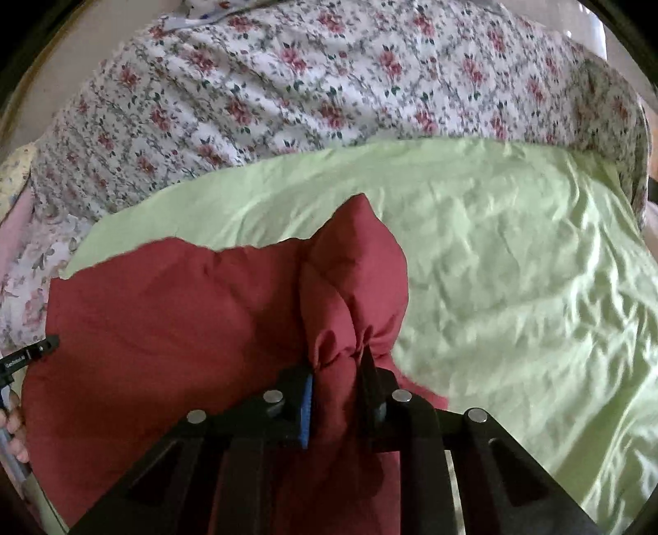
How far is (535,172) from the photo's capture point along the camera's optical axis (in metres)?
0.265

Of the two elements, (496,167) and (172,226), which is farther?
(172,226)

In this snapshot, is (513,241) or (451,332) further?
(513,241)

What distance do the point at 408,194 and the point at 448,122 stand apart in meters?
0.185

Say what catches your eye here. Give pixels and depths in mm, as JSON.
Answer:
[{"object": "green sheet", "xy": [534, 288], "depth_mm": 179}, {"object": "floral quilt", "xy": [329, 90], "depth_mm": 287}]

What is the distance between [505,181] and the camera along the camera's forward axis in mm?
267

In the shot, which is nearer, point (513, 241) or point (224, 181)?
point (513, 241)

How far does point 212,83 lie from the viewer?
25.5 centimetres

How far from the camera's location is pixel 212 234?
319 millimetres

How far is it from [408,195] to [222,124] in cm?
30.8

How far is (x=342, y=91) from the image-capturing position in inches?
11.42

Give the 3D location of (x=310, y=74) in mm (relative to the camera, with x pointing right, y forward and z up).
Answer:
(-34, 274, 298)

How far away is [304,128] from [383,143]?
0.406 feet

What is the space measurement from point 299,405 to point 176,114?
0.450 metres

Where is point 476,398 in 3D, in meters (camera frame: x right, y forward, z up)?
(0.100, 0.144, -0.082)

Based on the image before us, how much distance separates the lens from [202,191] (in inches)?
13.82

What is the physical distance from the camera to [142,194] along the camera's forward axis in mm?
388

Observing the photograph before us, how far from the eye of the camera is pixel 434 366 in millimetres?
169
